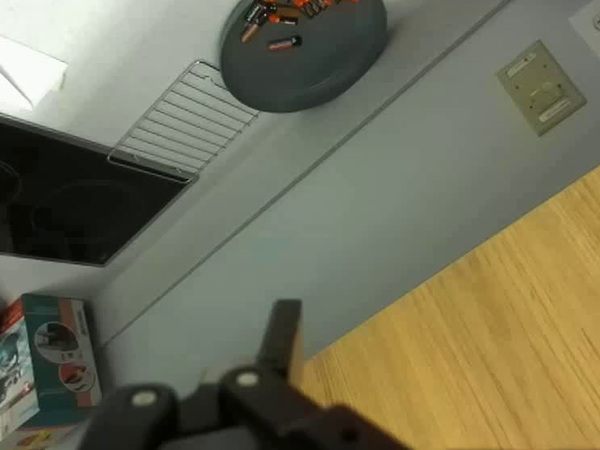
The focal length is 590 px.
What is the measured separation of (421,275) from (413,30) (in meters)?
0.369

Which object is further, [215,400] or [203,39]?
[203,39]

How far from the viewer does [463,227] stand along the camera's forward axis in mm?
797

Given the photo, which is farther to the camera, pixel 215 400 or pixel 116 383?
pixel 116 383

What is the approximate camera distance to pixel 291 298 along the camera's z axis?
96.7 centimetres

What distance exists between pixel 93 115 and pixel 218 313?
0.396m

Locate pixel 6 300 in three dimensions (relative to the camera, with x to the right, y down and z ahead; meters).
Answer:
(-0.572, 0.150, 1.201)

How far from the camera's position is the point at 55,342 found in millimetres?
1183

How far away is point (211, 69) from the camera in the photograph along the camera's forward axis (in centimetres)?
87.0

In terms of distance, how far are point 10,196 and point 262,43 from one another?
0.459 metres

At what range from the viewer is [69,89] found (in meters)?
0.819

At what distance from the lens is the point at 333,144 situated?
37.49 inches

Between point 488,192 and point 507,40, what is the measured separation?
0.686 ft

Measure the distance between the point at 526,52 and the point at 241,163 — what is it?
0.515 metres

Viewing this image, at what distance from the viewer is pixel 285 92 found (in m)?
0.914

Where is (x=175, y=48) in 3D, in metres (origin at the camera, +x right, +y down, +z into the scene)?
(-0.164, -0.236, 0.815)

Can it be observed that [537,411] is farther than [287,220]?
No

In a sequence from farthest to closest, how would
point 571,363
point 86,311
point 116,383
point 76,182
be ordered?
1. point 86,311
2. point 116,383
3. point 76,182
4. point 571,363

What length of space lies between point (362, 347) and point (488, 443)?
11.9 cm

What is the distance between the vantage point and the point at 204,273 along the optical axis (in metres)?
1.100

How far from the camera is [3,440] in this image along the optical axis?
1.137 metres

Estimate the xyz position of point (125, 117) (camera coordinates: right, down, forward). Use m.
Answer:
(-0.252, -0.156, 0.892)

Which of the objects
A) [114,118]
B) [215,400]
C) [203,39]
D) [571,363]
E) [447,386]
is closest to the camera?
[215,400]
